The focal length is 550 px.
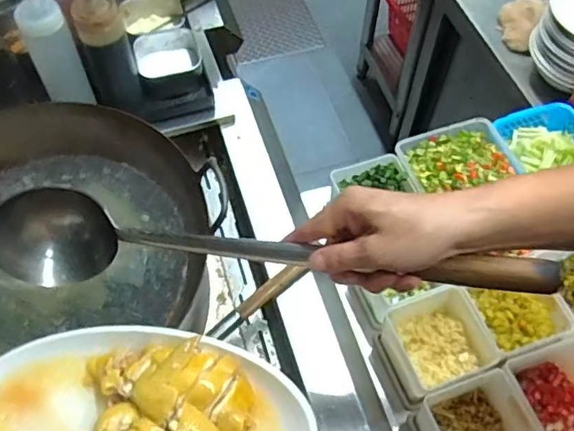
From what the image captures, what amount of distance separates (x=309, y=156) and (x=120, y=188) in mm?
1339

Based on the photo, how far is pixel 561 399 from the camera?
0.741 meters

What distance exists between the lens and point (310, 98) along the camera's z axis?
7.186ft

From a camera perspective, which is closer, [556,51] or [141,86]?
[141,86]

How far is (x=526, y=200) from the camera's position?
0.434 m

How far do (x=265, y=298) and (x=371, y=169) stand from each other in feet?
0.892

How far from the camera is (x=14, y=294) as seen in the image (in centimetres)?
71.8

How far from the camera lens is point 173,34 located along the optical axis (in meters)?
0.950

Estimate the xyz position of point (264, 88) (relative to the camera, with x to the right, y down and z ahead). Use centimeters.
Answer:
(-8.7, -49.9, 216.9)

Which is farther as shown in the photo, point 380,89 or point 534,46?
point 380,89

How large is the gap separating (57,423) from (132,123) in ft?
1.319

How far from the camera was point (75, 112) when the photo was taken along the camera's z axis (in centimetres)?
77.2

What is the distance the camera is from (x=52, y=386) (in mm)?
554

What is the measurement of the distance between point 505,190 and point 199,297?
0.553 meters

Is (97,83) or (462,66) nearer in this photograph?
(97,83)

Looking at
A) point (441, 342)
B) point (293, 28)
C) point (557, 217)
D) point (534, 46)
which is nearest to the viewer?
point (557, 217)

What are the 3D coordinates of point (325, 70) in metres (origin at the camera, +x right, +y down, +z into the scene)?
(0.158, -0.592, 2.256)

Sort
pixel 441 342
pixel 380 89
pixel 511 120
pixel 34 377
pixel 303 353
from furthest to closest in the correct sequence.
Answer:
pixel 380 89
pixel 303 353
pixel 511 120
pixel 441 342
pixel 34 377

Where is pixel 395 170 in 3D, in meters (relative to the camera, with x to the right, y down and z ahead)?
(0.170, -0.070, 0.867)

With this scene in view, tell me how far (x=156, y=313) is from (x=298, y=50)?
68.97 inches

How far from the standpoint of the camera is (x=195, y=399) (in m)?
0.515

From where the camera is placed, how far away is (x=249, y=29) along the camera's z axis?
7.329 ft

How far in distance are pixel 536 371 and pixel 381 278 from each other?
41.4cm
